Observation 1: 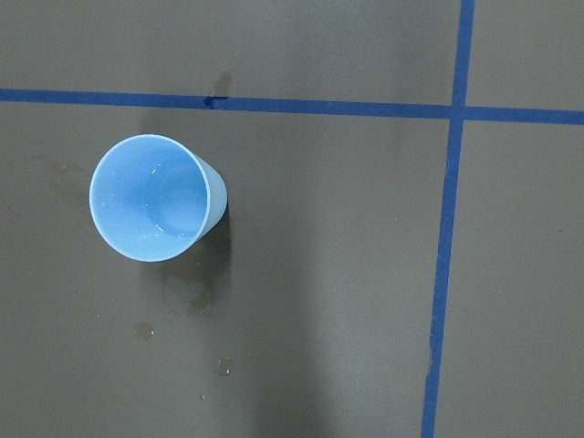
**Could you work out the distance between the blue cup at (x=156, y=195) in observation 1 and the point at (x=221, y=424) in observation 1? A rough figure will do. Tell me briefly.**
The distance is about 8 in.

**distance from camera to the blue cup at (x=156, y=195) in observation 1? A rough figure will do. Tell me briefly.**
Its depth is about 13 in.

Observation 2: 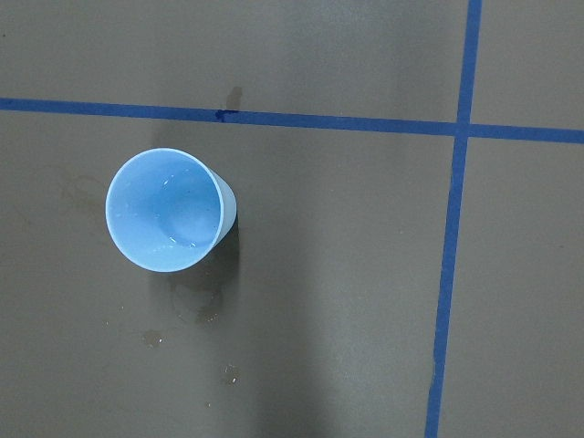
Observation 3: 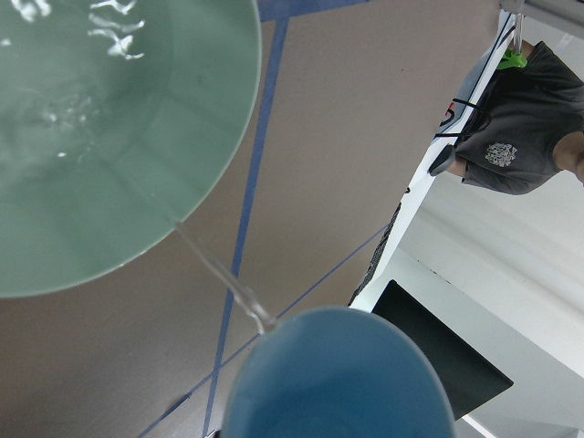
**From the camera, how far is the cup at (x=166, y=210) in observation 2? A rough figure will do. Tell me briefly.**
Close to 13 in.

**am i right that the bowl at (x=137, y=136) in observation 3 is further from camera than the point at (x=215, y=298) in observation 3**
no

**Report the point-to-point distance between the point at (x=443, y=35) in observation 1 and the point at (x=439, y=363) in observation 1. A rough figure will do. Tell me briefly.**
Looks like 10 in.

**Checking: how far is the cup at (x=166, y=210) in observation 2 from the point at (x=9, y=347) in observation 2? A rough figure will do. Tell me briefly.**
About 8 in apart.

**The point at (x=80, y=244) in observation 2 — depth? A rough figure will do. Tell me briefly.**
The depth is 14 in.

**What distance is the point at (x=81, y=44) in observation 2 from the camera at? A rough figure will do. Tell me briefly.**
Looks like 14 in.

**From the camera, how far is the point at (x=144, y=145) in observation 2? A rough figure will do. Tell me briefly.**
Depth: 14 in.

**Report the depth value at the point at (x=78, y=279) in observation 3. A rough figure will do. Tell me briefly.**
Around 6 in.

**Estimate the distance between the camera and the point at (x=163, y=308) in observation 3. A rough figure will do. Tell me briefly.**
Roughly 12 in.

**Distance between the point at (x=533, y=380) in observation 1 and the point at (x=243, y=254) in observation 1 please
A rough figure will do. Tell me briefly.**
I'd say 10 in.

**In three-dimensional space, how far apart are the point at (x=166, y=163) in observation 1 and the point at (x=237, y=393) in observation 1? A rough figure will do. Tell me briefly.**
I'd say 8 in.

